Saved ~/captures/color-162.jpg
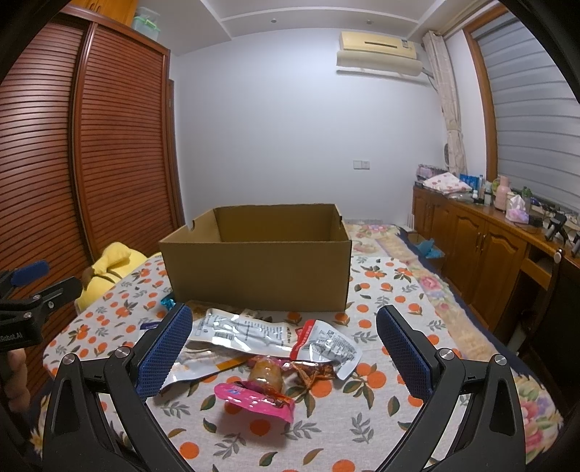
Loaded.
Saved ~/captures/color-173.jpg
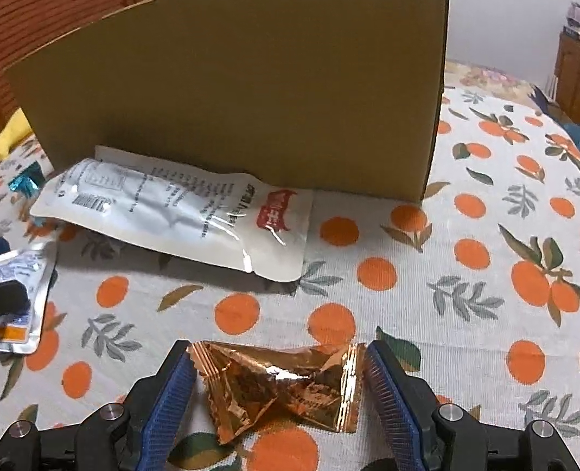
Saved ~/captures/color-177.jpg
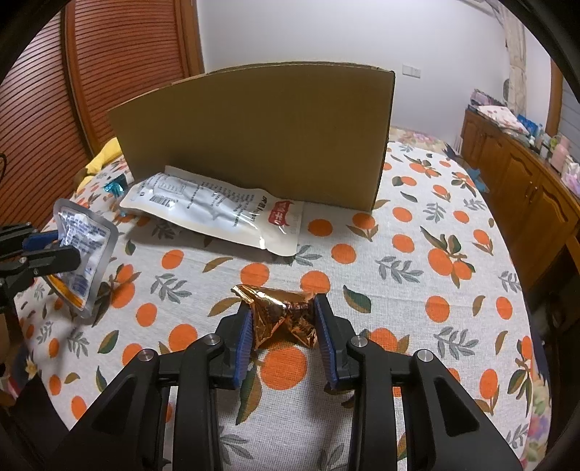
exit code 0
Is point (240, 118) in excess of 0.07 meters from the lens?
yes
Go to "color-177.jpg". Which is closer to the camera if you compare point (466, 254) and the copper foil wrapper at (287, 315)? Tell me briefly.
The copper foil wrapper at (287, 315) is closer to the camera.
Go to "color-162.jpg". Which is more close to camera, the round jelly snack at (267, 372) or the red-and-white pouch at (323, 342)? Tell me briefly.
The closer one is the round jelly snack.
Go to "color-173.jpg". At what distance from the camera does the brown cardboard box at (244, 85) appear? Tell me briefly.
I'd say 0.153 meters.
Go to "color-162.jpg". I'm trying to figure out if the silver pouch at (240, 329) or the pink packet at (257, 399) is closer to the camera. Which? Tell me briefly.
The nearer one is the pink packet.
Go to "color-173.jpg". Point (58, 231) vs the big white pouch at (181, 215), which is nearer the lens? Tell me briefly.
The big white pouch at (181, 215) is nearer the lens.
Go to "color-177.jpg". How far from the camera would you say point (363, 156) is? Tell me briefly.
Roughly 0.153 meters from the viewpoint.
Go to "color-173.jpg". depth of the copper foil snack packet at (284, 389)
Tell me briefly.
The camera is 0.106 meters from the copper foil snack packet at (284, 389).
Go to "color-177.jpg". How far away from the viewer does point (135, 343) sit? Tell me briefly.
0.115 meters.
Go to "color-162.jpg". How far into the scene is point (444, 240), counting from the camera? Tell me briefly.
Maybe 1.471 meters.
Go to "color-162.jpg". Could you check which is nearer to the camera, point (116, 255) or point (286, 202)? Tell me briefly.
Pretty sure it's point (116, 255).
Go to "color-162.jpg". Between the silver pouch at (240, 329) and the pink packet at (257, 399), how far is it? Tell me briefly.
They're about 0.120 meters apart.
